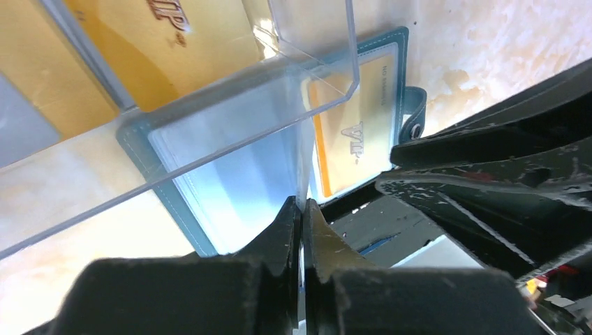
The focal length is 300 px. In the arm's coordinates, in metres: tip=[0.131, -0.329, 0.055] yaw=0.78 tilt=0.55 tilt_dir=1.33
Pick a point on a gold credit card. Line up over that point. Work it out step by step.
Gold credit card: at (173, 45)
Spot straight below the gripper: (271, 168)
Error right in the image ≈ -0.039 m
Error up in the image ≈ 0.074 m
Image right, in the arm's axes = (cos(yaw), sin(yaw)) = (cos(0.78), sin(0.78)) = (0.711, 0.703)
Image up, in the arm's axes = (-sin(yaw), cos(yaw)) = (-0.703, 0.711)
Move = error right × image right + error up × image up = -0.039 × (0.711, 0.703) + 0.074 × (-0.703, 0.711) = (-0.080, 0.025) m
Goal = tip + move = (0.131, -0.329) + (-0.080, 0.025) = (0.051, -0.304) m
Distance to move = √((-0.080)² + 0.025²) = 0.084 m
Lined up already (within 0.02 m)? 0.084 ≥ 0.02, so no
